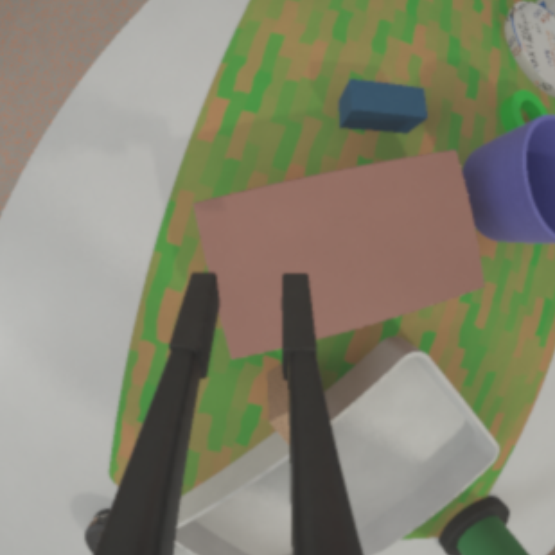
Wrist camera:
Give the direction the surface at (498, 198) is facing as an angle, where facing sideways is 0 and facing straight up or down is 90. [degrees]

1

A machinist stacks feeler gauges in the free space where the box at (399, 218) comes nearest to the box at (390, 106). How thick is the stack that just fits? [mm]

30

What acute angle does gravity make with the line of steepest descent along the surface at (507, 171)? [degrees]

1

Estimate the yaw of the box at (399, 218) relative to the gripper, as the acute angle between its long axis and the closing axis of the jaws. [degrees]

14

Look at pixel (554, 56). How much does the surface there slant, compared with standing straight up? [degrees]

89

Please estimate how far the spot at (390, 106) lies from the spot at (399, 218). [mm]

84

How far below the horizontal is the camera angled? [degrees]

84

